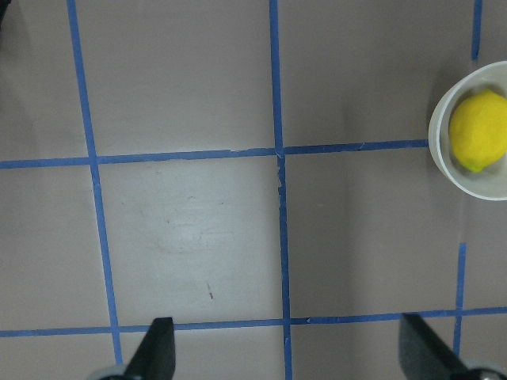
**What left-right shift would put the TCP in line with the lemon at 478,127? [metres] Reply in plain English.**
Compared with the fingertips, the lemon at 478,127 sits off to the side by 0.233m right.

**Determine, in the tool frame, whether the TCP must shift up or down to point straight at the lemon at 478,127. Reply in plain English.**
In the gripper's own frame, pointing straight at the lemon at 478,127 requires the gripper to move up.

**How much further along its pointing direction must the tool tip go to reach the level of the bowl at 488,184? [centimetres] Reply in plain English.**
The approach depth from the fingertips to the bowl at 488,184 is about 29.1cm.

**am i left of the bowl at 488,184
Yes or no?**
yes

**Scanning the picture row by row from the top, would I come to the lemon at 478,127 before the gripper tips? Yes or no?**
Yes.

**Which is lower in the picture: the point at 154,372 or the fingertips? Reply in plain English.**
The point at 154,372 is lower in the picture.

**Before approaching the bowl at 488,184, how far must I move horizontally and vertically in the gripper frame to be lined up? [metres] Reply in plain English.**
To line the gripper up with the bowl at 488,184 in its own frame, it should move 0.267m right and 0.034m up.

